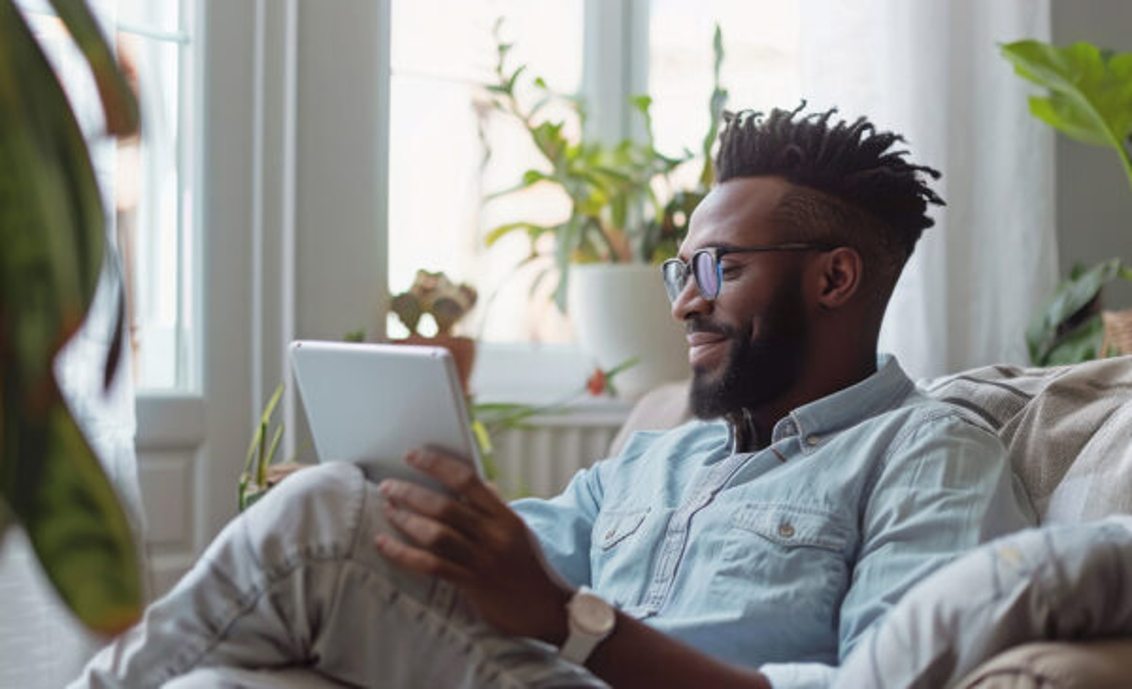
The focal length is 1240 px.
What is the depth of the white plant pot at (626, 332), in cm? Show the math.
Edge pixels: (629, 263), (629, 398)
Actual size: about 29.2 cm
Apparent size = 398 - 263 = 135 px
Distance from the camera = focal length * actual size / apparent size = 1240 * 29.2 / 135 = 268.2 cm
